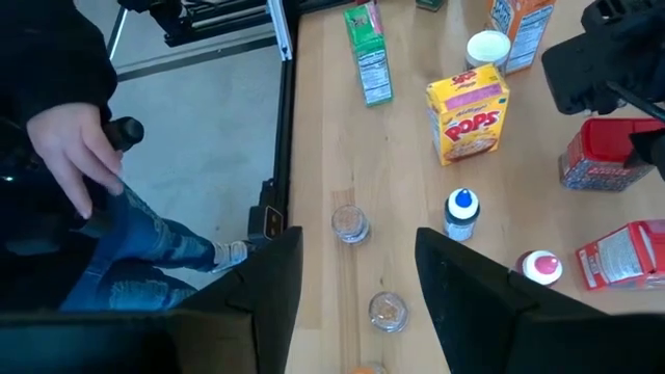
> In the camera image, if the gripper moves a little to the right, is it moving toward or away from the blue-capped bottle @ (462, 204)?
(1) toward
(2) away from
(1) toward
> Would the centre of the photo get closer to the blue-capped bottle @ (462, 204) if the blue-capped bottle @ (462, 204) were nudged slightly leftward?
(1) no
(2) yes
(2) yes
